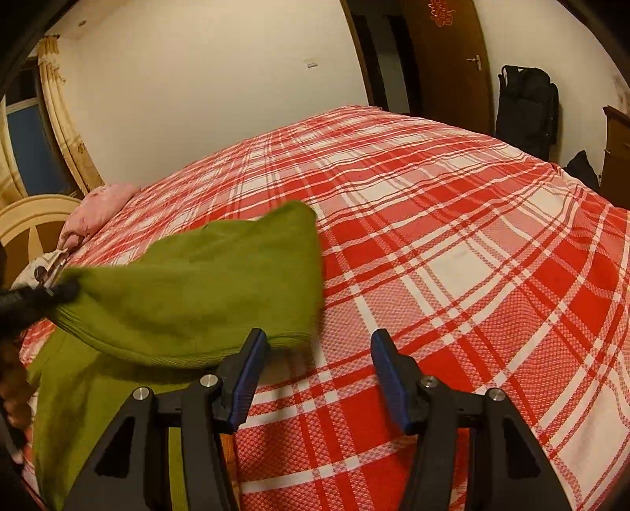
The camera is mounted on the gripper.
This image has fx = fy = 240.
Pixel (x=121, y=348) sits 13.3 centimeters from the camera.
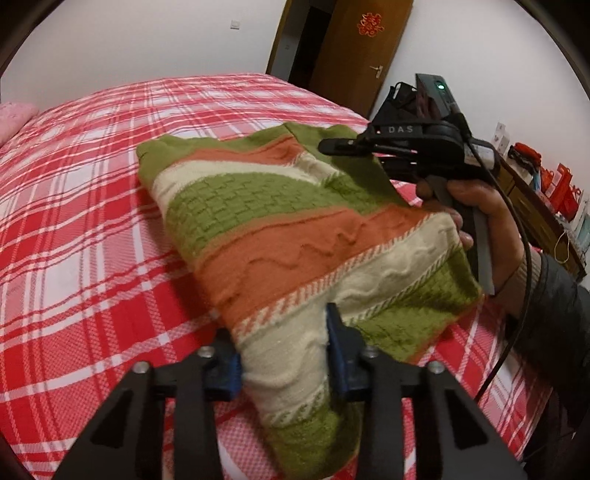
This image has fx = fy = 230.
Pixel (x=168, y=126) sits 29.7 centimeters from the camera.
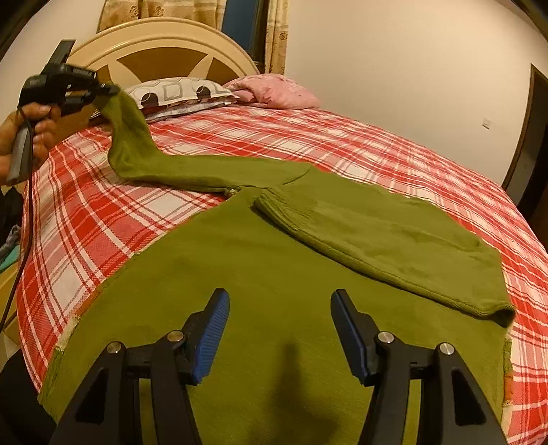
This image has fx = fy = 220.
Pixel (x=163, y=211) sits 24.7 centimeters from the camera.
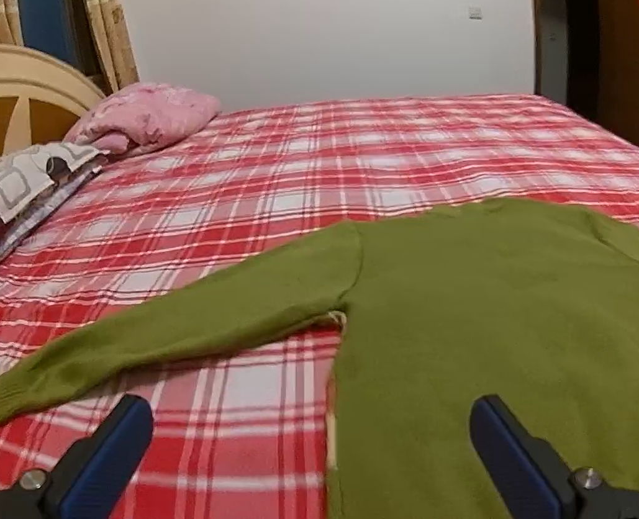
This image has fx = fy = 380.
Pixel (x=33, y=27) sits 97.8 centimeters from the camera.
